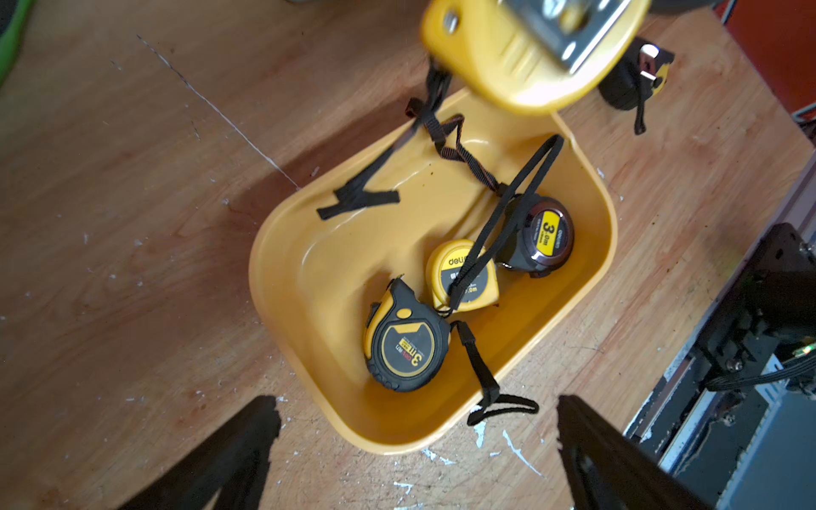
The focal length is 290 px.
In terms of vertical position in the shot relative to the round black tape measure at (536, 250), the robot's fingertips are further down.
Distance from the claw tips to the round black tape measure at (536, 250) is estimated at 18.2 cm.
